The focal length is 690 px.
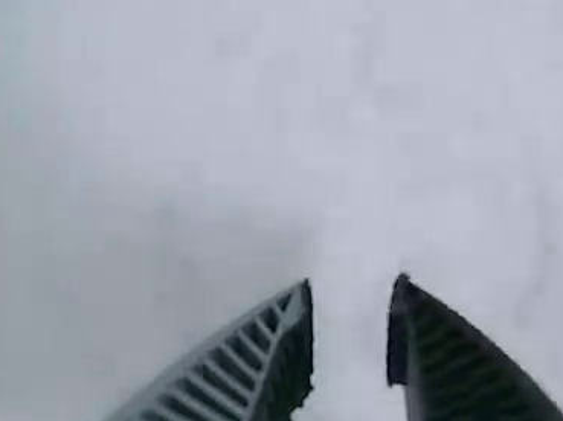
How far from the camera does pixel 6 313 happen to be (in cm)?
17.5

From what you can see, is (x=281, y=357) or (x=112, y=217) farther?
(x=112, y=217)

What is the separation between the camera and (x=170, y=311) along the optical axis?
0.167m

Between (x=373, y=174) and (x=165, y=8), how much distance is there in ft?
0.212

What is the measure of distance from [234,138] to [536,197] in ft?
0.235

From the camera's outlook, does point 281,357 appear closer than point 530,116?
Yes

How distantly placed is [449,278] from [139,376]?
76 mm

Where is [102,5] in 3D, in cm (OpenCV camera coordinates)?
(-4.3, -5.0, 17.2)

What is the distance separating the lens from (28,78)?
6.89 inches

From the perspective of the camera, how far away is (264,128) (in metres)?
0.163

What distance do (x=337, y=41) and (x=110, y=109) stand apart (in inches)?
2.26

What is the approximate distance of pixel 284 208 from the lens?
0.162 m

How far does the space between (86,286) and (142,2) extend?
2.74 inches

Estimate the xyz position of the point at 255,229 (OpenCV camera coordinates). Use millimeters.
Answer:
(-6, 4, 163)

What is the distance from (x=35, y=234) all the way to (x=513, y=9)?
12.5cm

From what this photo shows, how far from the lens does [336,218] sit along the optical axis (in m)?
0.160

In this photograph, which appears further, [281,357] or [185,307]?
[185,307]

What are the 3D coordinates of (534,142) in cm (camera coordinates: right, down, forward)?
(5.8, -1.5, 15.3)

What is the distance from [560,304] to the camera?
0.151m

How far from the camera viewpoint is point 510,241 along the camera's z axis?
0.153 metres

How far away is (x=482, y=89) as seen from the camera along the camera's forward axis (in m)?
0.154
